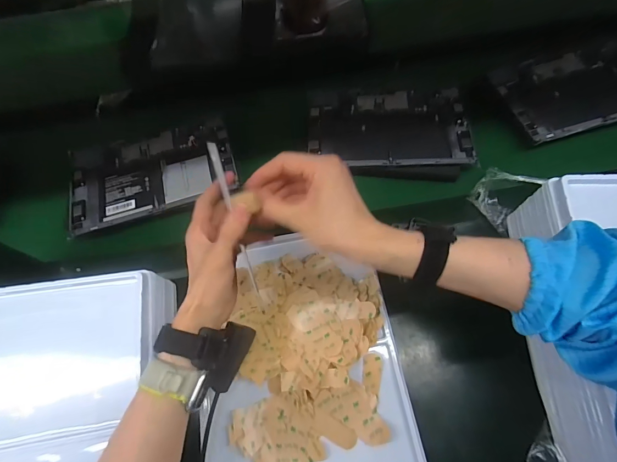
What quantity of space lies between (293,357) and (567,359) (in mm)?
275

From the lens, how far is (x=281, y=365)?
40.9cm

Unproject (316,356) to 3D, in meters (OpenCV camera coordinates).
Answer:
(0.010, 0.149, 0.411)

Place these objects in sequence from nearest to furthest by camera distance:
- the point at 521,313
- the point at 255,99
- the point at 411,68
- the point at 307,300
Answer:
the point at 521,313, the point at 307,300, the point at 411,68, the point at 255,99

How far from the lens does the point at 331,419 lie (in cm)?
39.8

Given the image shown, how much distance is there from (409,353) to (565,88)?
0.514 metres

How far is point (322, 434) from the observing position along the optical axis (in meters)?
0.394

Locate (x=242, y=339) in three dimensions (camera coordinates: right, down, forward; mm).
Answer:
(-73, 121, 389)

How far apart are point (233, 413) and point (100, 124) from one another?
57.4 centimetres

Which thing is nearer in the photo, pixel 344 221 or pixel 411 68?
pixel 344 221

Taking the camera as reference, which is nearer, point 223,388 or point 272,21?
point 223,388

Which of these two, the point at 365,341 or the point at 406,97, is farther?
the point at 406,97

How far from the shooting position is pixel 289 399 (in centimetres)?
40.4

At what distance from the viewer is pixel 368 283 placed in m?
0.445

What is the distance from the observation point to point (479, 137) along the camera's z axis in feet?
2.016

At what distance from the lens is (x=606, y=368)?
26.1 cm

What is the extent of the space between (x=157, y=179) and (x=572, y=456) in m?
0.620

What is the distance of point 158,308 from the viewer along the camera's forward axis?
41.8cm

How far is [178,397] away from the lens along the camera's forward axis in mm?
314

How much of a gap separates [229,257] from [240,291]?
142mm

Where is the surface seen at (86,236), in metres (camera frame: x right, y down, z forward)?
(-0.321, 0.007, 0.506)

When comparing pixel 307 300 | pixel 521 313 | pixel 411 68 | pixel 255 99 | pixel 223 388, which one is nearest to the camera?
pixel 521 313

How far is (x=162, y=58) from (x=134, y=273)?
1.599 ft
